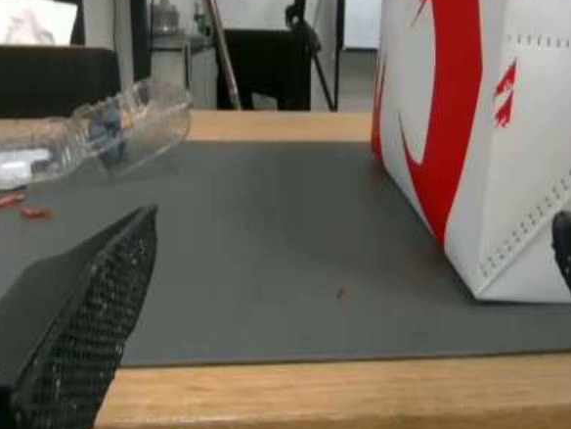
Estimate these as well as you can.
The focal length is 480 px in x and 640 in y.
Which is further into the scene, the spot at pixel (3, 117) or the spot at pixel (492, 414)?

the spot at pixel (3, 117)

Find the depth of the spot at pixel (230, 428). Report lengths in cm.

around 16.7 centimeters

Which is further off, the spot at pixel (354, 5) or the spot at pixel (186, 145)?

the spot at pixel (354, 5)

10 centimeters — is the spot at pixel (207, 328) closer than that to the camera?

no

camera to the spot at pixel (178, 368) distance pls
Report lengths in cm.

around 19.2 centimeters

